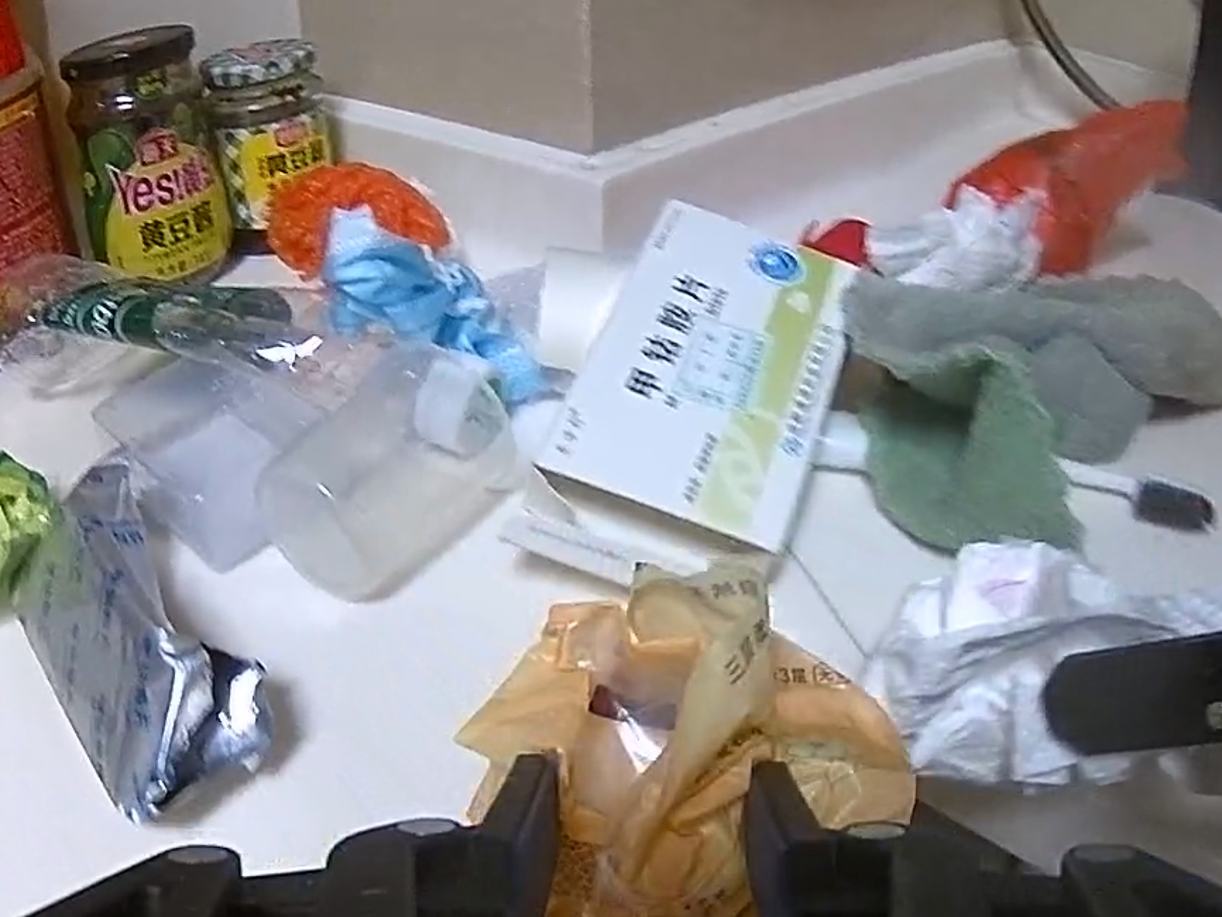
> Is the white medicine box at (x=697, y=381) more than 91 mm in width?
no
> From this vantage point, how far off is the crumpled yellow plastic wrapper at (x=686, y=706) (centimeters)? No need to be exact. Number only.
15
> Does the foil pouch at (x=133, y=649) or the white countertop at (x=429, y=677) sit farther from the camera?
white countertop
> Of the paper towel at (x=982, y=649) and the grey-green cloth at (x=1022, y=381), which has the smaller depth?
paper towel
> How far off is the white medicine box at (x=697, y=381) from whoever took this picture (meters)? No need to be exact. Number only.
0.30
